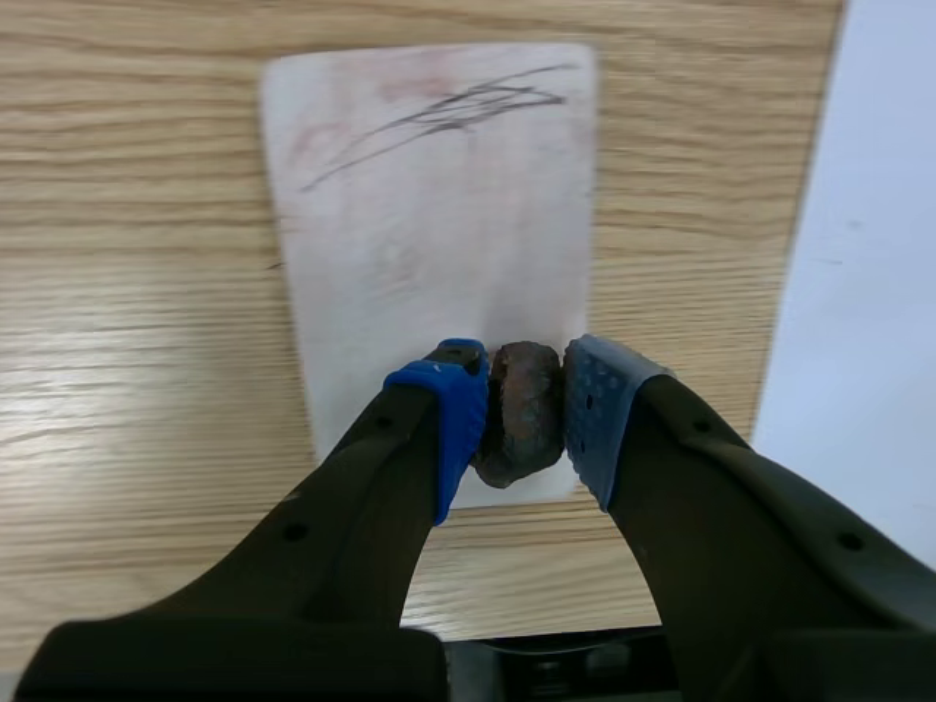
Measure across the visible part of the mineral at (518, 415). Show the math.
Real size ~ 1.7 cm
Edge pixels: (491, 410), (561, 423)
Apparent size = sqrt((561 - 491)**2 + (423 - 410)**2) = 71 px
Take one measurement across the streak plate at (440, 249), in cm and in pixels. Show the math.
Real size ~ 5.7 cm
Edge pixels: (284, 259), (589, 235)
Apparent size = sqrt((589 - 284)**2 + (259 - 235)**2) = 306 px
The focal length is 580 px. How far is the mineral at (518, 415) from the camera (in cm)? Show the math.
Depth = focal length * real size / apparent size = 580 * 1.7 / 71 = 13.9 cm
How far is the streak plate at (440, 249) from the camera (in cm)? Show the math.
Depth = focal length * real size / apparent size = 580 * 5.7 / 306 = 10.8 cm
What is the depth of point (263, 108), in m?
0.096
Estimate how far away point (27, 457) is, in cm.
13.4
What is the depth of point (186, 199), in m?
0.113
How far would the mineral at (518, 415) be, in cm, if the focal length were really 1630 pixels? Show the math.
Depth = focal length * real size / apparent size = 1630 * 1.7 / 71 = 39.0 cm
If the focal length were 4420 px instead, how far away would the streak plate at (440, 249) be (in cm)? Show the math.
Depth = focal length * real size / apparent size = 4420 * 5.7 / 306 = 82.3 cm
